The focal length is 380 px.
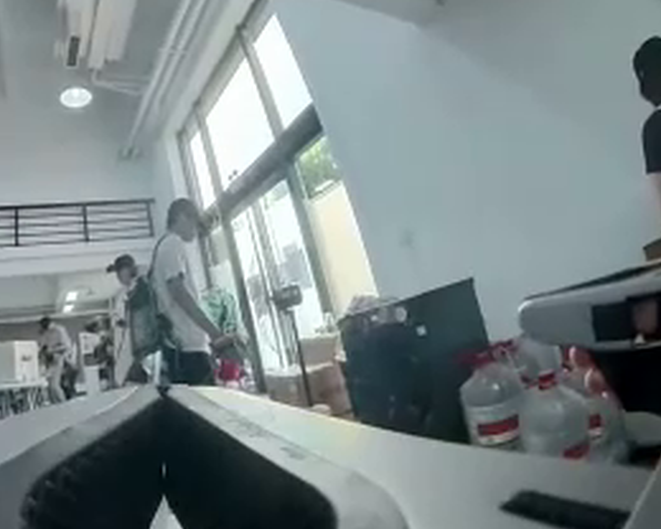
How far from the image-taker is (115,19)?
13.219 feet

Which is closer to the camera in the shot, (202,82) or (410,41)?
(410,41)

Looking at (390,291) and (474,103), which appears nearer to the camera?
(474,103)

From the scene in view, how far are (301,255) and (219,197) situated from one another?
5.848 ft

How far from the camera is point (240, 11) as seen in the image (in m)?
4.263

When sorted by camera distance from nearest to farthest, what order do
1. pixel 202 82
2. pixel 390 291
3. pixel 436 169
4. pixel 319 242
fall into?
pixel 436 169 → pixel 390 291 → pixel 319 242 → pixel 202 82

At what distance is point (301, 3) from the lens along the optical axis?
10.493 ft

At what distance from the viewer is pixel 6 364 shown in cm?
180.2

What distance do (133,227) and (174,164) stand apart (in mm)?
1419

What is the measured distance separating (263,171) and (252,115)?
0.816 meters

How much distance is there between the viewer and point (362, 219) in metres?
3.197

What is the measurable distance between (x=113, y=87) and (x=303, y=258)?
425.5cm

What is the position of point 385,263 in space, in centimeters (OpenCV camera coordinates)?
(40.7, -0.7, 307.7)

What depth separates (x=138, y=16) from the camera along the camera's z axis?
439.5 centimetres

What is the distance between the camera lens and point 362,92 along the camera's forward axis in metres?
2.953

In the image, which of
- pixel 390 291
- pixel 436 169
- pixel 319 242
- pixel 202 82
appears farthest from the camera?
pixel 202 82

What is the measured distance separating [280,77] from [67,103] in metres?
3.583

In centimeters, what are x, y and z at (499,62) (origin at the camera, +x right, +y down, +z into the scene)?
(105.4, -109.6, 217.9)

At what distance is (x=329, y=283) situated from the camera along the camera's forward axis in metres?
4.052

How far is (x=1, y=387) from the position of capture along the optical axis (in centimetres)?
152.9

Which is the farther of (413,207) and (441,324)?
(413,207)

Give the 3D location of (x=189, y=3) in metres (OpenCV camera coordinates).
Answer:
(-1.540, -3.320, 4.004)

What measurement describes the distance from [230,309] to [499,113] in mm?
4030
